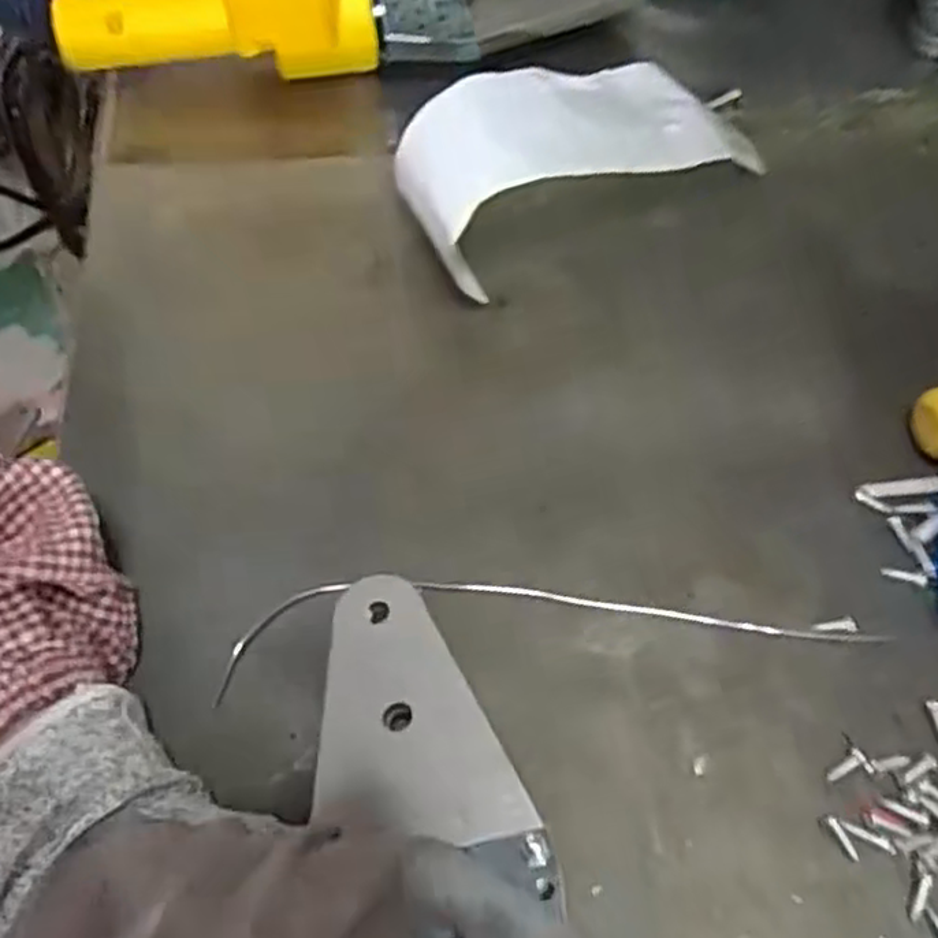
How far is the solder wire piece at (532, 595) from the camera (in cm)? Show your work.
Endpoints: (215, 697), (887, 637)
Physical size ≈ 22.8 cm
Size in the image = √((887 − 215)² + (697 − 637)²) = 675 px
Focal length ≈ 900 px
Depth = focal length × physical size / size in the image = 900 × 22.8 / 675 = 30.4 cm
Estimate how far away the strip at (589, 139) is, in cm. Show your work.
Endpoints: (444, 269), (739, 131)
Physical size ≈ 13.9 cm
Size in the image = √((739 − 444)² + (269 − 131)²) = 326 px
Depth = focal length × physical size / size in the image = 900 × 13.9 / 326 = 38.4 cm
